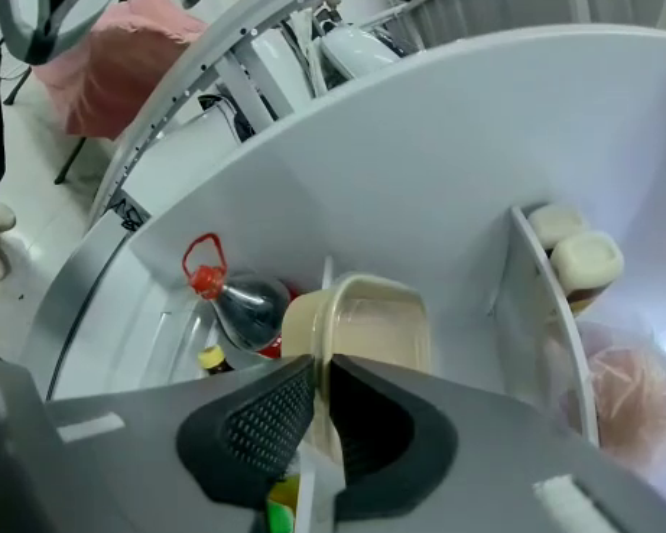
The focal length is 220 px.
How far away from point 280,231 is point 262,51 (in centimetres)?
22.3

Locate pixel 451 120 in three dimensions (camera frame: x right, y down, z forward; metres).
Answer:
(0.083, -0.098, 0.121)

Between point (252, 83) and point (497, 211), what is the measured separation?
0.963 feet

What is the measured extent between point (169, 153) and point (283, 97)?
467mm

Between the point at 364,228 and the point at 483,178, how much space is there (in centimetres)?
11.7

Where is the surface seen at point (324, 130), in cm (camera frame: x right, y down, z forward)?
(-0.6, -9.7, 13.9)

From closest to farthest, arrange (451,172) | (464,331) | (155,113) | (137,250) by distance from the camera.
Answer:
(451,172) → (155,113) → (137,250) → (464,331)

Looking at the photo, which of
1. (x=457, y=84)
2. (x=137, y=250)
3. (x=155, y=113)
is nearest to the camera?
(x=457, y=84)

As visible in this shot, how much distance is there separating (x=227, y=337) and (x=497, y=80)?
1.149 ft

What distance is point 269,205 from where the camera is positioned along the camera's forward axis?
0.201 meters

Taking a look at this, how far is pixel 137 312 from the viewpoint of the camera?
292 mm

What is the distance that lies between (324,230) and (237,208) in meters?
0.092

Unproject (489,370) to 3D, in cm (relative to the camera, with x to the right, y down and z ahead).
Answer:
(27.4, 18.7, 32.5)

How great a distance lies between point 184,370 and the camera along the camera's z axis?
8.95 inches

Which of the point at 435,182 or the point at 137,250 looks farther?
the point at 137,250

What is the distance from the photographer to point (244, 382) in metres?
0.074

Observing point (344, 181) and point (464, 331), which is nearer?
point (344, 181)

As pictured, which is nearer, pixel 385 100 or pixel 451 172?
pixel 385 100

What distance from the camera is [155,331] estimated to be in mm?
311

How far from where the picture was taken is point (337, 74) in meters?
0.295

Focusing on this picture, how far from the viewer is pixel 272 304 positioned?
26.4 centimetres

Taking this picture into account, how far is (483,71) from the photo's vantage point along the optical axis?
0.296 feet

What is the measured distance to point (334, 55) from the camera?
28.1cm
